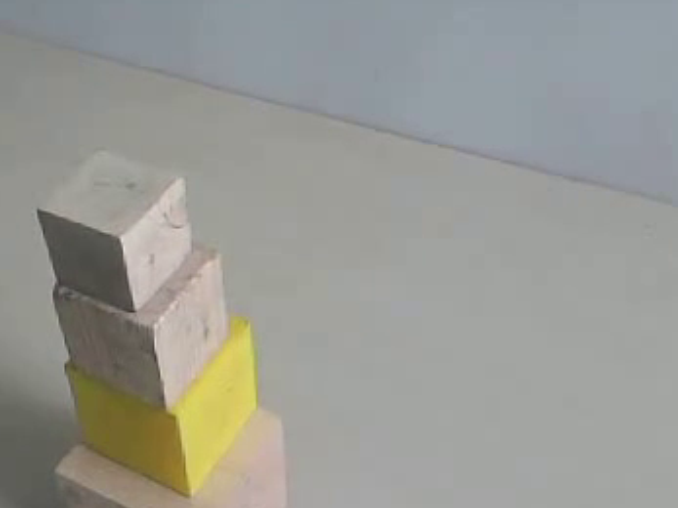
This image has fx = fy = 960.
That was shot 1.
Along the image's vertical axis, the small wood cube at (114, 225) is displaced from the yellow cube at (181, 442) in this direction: up.
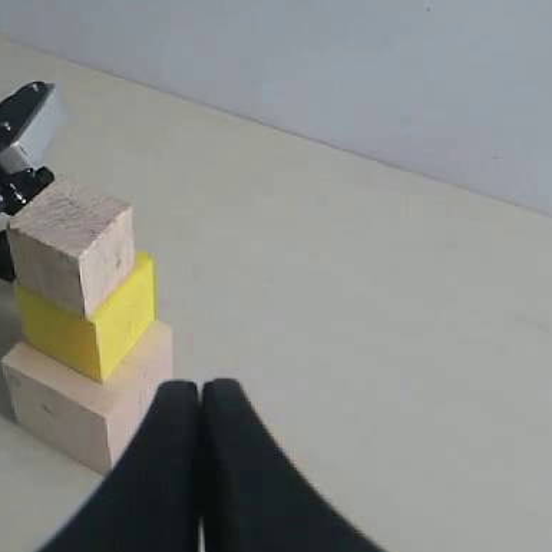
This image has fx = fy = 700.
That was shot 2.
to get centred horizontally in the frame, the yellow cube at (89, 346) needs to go right.
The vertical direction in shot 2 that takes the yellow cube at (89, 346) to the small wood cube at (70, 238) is up.
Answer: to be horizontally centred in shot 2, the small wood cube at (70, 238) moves right.
